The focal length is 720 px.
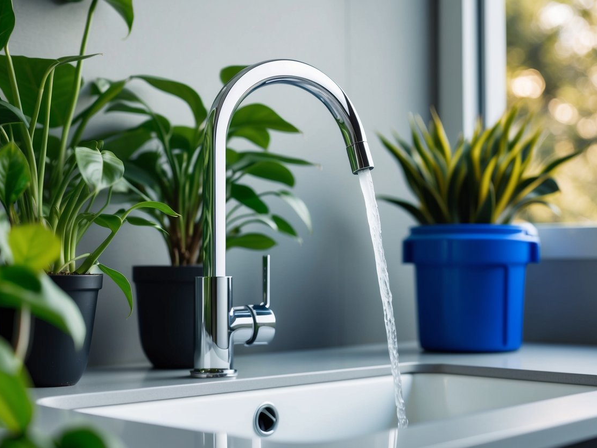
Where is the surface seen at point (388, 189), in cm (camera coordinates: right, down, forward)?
(17, -6, 132)

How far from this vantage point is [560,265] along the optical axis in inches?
51.4

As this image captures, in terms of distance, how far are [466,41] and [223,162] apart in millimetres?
835

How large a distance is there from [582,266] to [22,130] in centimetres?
97

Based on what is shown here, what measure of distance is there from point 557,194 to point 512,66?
0.66 m

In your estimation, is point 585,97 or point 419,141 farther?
point 585,97

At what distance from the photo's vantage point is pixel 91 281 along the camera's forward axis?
720mm

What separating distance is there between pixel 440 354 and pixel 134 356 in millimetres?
450

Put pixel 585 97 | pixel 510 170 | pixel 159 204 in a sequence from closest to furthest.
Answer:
pixel 159 204 → pixel 510 170 → pixel 585 97

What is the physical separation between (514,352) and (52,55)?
2.56 feet

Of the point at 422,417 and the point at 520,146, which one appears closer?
the point at 422,417

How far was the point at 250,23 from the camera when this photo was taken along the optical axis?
1119 mm

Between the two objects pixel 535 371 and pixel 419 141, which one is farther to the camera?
pixel 419 141

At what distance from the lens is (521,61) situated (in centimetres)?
182

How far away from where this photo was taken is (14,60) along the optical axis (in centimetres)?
75

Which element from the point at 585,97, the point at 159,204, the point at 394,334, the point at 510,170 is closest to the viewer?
the point at 159,204

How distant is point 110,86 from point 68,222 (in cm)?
19

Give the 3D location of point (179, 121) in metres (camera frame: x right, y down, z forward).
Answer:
(-0.17, -0.15, 1.02)

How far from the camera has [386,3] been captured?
1.34 m

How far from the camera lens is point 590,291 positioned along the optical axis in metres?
1.26

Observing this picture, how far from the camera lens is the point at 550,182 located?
45.6 inches

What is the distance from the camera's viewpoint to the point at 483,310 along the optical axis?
1081 millimetres

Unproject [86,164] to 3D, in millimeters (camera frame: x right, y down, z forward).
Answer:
(-175, -49, 597)
